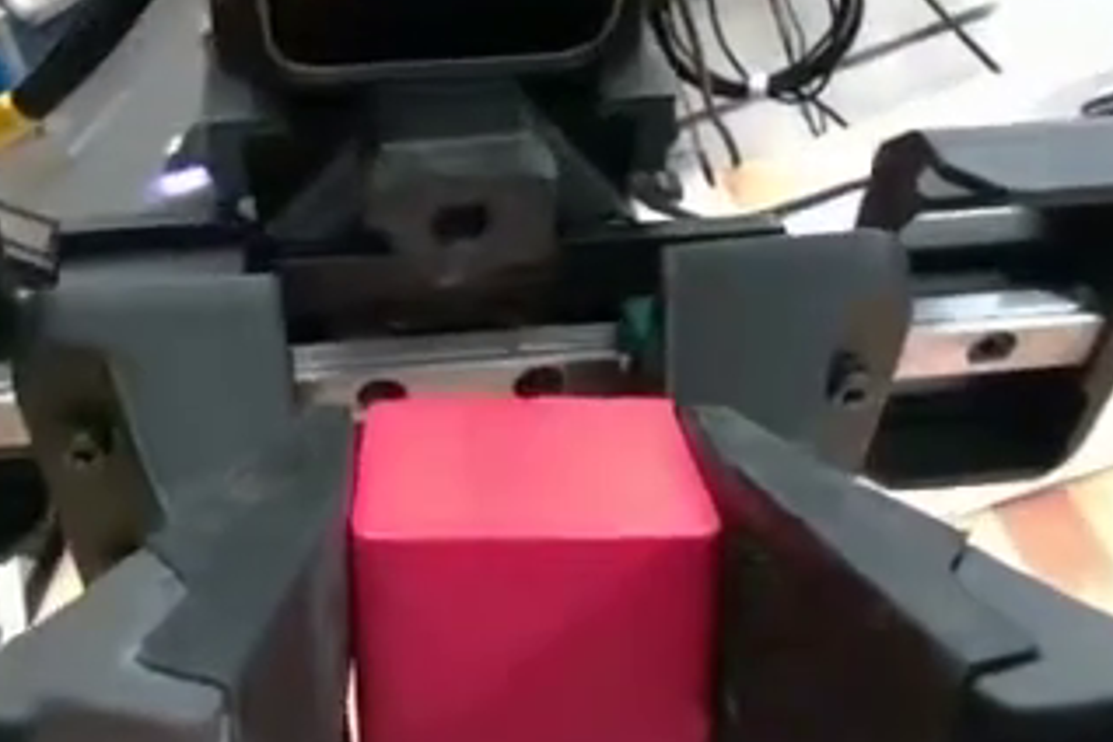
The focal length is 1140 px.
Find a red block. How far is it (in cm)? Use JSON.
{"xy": [530, 516], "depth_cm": 8.9}
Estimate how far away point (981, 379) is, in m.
0.164
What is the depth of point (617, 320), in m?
0.149
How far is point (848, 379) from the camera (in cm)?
13.2
